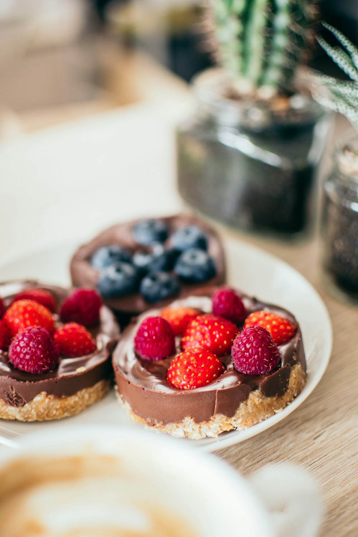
Are the camera and the chocolate tart located at 212,397 separated by more than 0.8 metres?
No.

From this vantage point, how far off is the glass jar with dark soil located at 250,158?
0.427 metres.

distance camera the strawberry-topped chocolate tart located at 208,364
0.313 metres.

What's the camera's distance to the spot at 107,460?
0.240 metres.

How far into the scene is the spot at 260,278, counting from the camera?
0.405 metres.

Checking: how far is the spot at 292,180 from my camera right now?
0.419 metres.

Give the depth of the spot at 72,131 relative to the camera.
0.574 metres.

What's the distance between the strawberry-topped chocolate tart located at 208,364 and the chocolate tart located at 212,397?
0.013 metres.

